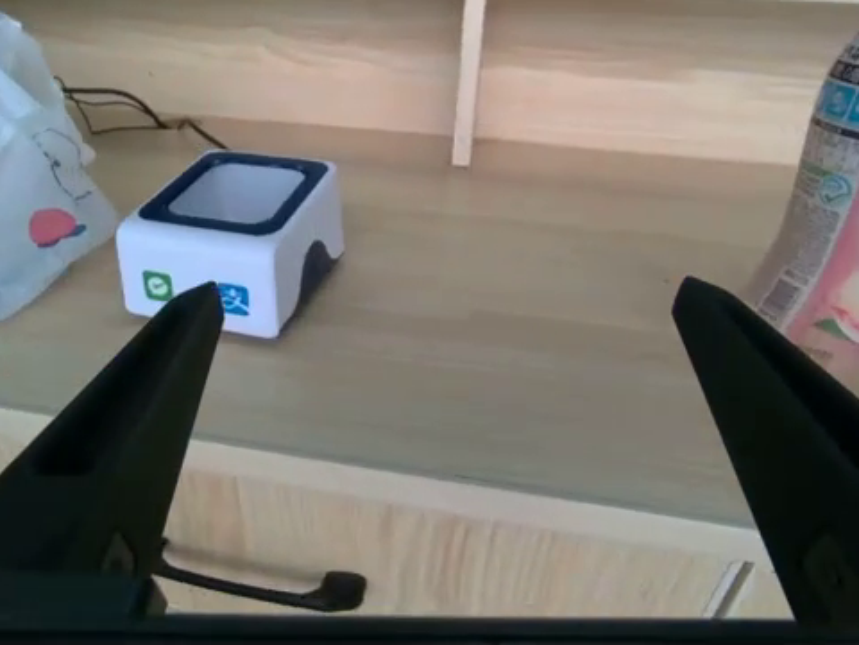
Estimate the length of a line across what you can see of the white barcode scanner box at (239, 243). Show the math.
Actual span ~ 13.7 cm
Opposite edges: (119, 230), (341, 255)
Apparent span = sqrt((341 - 119)**2 + (255 - 230)**2) = 223 px
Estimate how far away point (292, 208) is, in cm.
33.7
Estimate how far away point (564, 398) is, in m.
0.341
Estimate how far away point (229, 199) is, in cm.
36.6
